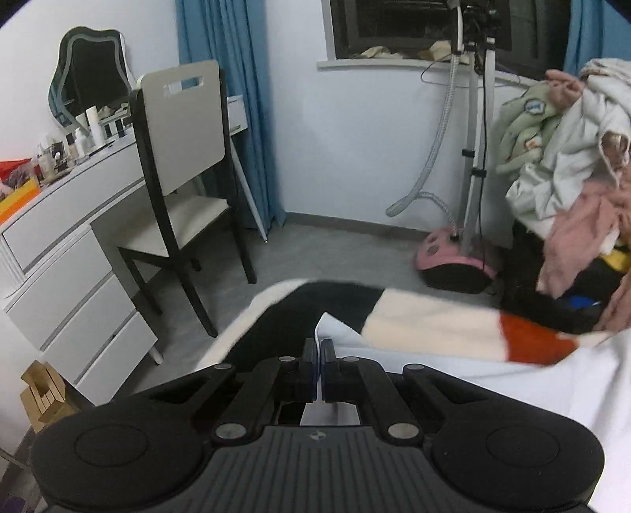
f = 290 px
What's the 3D distance the chair located at (184, 141) to the white dresser located at (71, 252)? Reply in plain English. It's about 46.3cm.
Not the pixel distance, the real one: how far is the point at (138, 55) from the point at (446, 459)? Reply in plain English. 151.5cm or so.
From the camera's point of view, is the white dresser located at (71, 252) or the garment steamer located at (457, 252) farther away? Reply in plain English. The garment steamer is farther.
What's the distance from my viewpoint to the point at (403, 193)? Reply in plain English. I'd say 115.6cm.
Quick one: depth of the chair located at (184, 141)? Reply in plain English. Roughly 74.6cm.
If I'm looking through this camera, how far away is the point at (249, 76)? Reply in plain English. Looks like 102.2cm.
Does the point at (446, 459) appear deeper in the image than the point at (177, 147)? No.
How far does the point at (138, 55) lie from the point of view of this shot? Reply in plain English. Close to 83.7cm.
